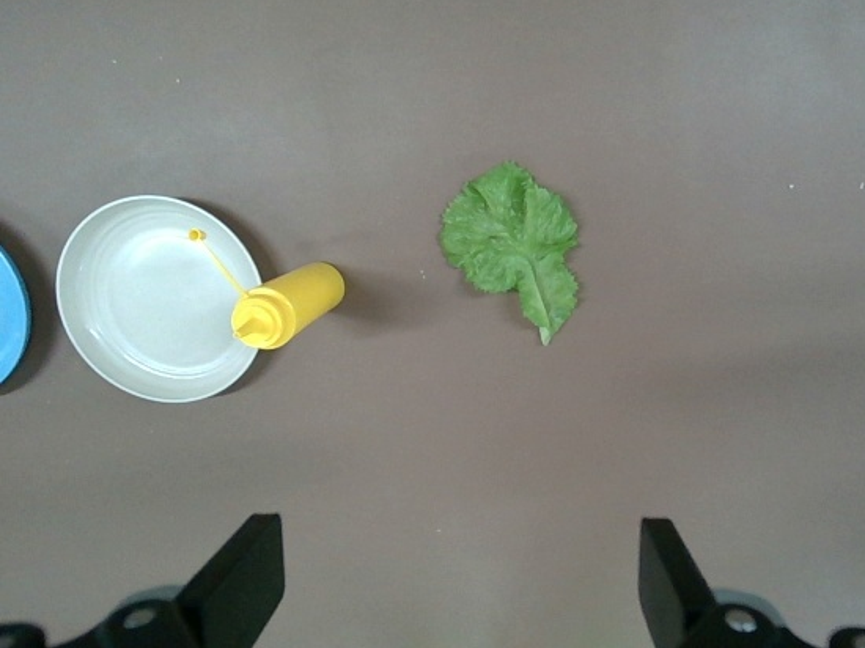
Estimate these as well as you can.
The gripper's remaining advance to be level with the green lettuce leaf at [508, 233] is 16.1 in.
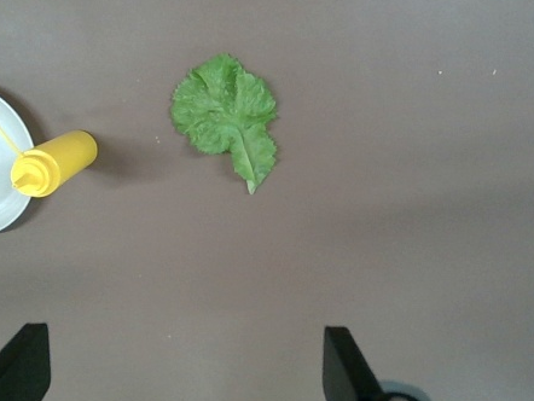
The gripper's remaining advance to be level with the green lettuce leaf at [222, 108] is 16.0 in.
